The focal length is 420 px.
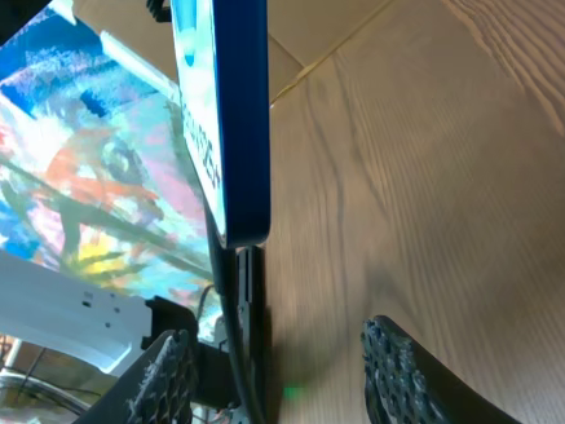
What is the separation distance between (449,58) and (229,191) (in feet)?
1.834

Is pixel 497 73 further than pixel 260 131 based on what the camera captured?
Yes

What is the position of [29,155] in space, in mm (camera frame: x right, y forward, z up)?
(-596, 951, 132)

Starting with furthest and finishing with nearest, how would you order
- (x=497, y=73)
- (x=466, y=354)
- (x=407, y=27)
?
(x=407, y=27) → (x=497, y=73) → (x=466, y=354)

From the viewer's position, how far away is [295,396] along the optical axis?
0.454 m

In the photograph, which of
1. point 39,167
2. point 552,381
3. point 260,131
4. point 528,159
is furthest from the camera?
point 39,167

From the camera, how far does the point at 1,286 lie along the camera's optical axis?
0.328 meters

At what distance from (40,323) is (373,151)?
427 mm

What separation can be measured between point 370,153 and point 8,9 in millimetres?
444

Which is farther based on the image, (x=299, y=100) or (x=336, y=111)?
(x=299, y=100)

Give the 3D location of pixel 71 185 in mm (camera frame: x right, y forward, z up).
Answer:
(-528, 1024, 66)

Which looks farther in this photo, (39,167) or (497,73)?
(39,167)

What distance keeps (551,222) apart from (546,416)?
0.492 feet

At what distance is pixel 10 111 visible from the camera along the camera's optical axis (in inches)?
34.06

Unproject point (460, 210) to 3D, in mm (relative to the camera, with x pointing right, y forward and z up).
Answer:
(176, 422, 2)

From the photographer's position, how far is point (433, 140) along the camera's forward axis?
0.494 metres

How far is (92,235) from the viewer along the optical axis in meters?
1.156

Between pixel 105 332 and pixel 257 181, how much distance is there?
0.363 meters

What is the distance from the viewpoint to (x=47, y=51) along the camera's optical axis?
0.777m

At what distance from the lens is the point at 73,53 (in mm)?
785

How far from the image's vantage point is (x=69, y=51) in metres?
0.782

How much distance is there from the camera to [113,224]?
1.130m

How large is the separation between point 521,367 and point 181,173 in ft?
2.753
